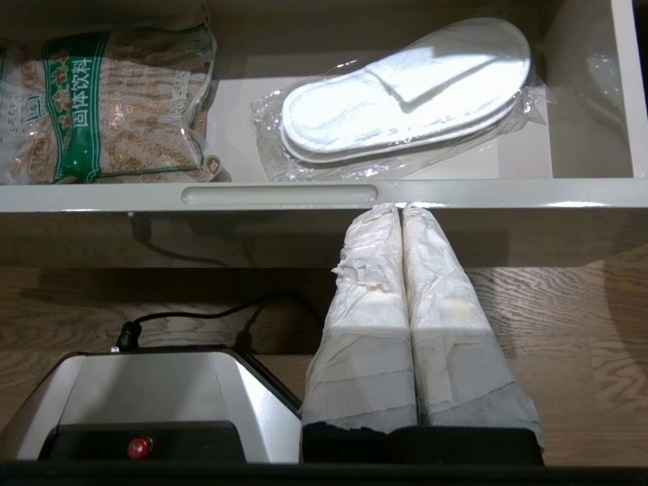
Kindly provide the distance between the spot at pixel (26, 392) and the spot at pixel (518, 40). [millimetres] 1035 mm
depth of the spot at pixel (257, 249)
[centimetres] 36.8 cm
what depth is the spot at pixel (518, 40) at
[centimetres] 42.9 cm
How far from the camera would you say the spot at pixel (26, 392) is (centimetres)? 89.9 cm
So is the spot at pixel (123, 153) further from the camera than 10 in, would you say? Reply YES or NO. YES
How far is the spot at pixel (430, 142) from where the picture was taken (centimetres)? 44.9 cm
